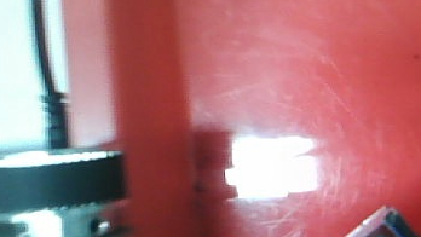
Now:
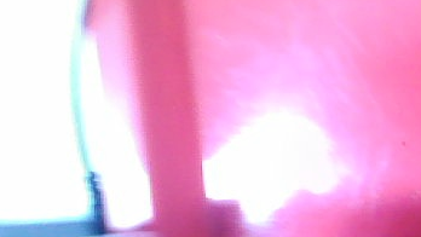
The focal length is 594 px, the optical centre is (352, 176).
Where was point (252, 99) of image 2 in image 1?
[241, 7]
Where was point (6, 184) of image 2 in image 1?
out of view
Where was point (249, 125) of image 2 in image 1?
[238, 37]
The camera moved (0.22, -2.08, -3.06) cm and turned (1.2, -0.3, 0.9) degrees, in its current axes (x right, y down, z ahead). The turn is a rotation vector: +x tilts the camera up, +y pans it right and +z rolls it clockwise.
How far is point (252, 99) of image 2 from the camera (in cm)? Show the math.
In image 1: (241, 7)
Lens distortion: small
Without the rotation = (241, 7) rotated by (-1.2, 0.3, -0.9) degrees = (242, 22)
Parallax in y = 22 − 99 = -77 px
Pixels from centre = 22 − 176 = -154 px
Depth = (focal length × move down − pixels from centre × move ahead) / parallax = (594 × (-2.08) − (-154) × (-3.06)) / (-77) = (-1235.52 − 471.24) / (-77) = -1706.76 / (-77) = 22.2 cm
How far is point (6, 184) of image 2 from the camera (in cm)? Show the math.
In image 1: out of view, so can't triangulate
Depth ≈ 22.9 cm
